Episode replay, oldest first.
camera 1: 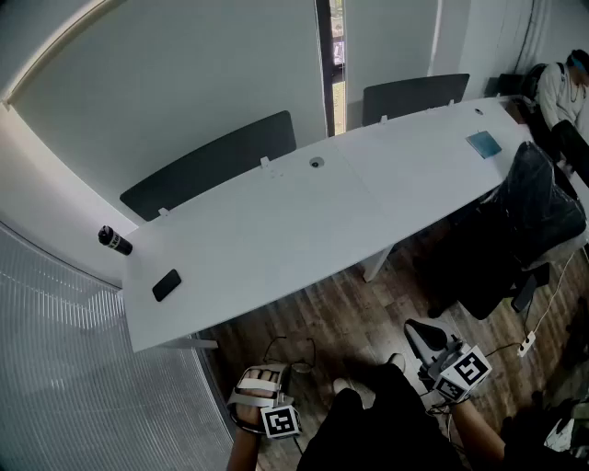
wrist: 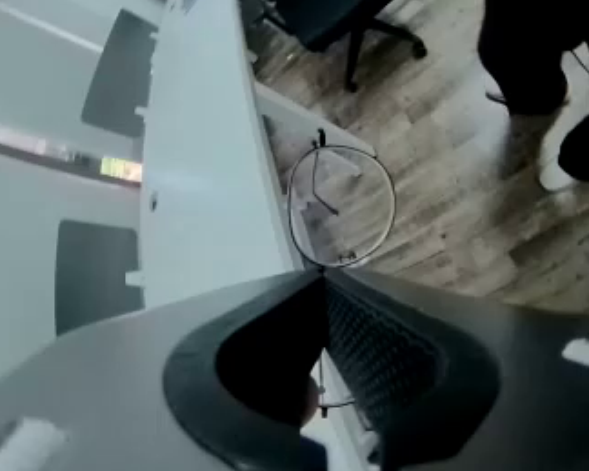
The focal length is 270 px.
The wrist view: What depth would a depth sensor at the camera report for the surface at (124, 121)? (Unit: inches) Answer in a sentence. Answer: The picture puts the surface at (124, 121) at a depth of 36.9 inches.
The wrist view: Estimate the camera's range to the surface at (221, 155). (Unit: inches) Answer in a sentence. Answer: Seen from the camera, the surface at (221, 155) lies at a depth of 23.9 inches.
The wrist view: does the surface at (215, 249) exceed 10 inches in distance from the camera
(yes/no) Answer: yes
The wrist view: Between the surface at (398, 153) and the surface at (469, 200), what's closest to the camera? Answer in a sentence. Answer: Comparing the surface at (398, 153) with the surface at (469, 200), the nearer to the camera is the surface at (469, 200).
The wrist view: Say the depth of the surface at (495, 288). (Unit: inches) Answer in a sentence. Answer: The distance from the camera to the surface at (495, 288) is 43.6 inches.
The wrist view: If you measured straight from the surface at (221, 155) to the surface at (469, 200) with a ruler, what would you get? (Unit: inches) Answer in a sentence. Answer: In the real scene, the surface at (221, 155) and the surface at (469, 200) are separated by 44.3 inches, point to point.
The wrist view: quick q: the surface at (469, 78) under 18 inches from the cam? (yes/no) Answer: no
